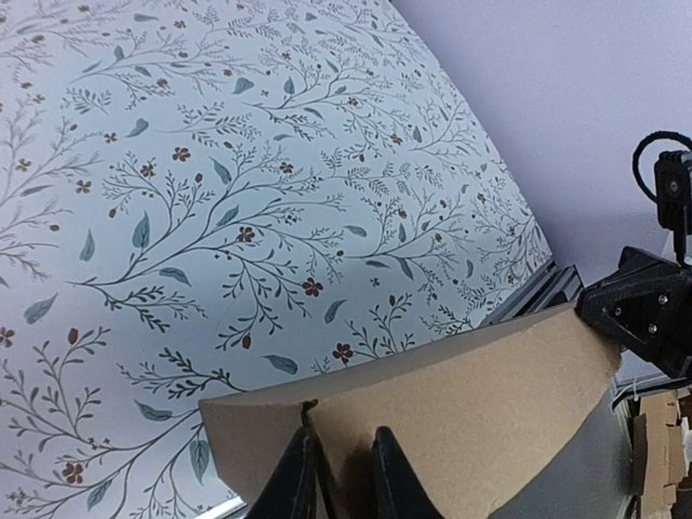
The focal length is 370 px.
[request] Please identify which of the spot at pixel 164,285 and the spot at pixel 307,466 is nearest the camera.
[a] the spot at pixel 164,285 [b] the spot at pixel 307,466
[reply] b
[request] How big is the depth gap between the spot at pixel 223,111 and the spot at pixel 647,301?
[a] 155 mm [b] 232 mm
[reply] a
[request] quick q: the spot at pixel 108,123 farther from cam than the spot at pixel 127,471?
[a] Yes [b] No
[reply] a
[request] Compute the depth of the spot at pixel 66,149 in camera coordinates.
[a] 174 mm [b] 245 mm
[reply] b
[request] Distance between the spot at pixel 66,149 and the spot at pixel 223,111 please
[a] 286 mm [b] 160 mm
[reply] b
